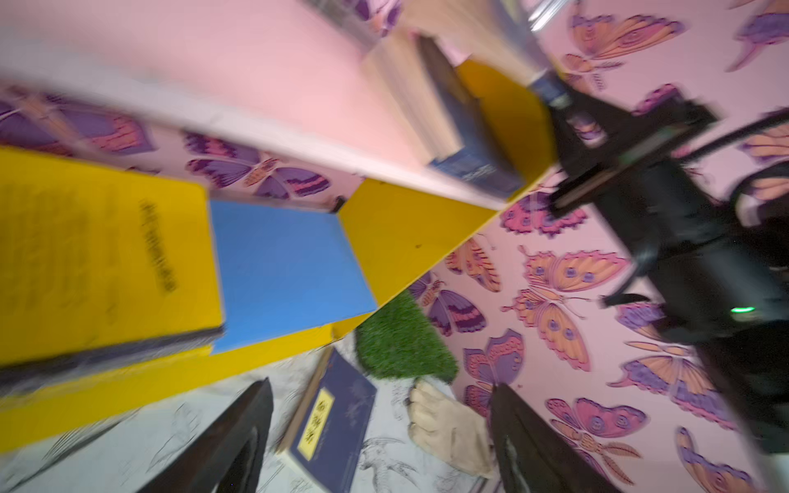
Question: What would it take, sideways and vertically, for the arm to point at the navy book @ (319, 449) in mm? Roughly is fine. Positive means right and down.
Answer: (-93, 358)

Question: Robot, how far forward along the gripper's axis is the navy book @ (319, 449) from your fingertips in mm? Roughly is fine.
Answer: 175

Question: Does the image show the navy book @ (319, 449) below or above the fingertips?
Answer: below

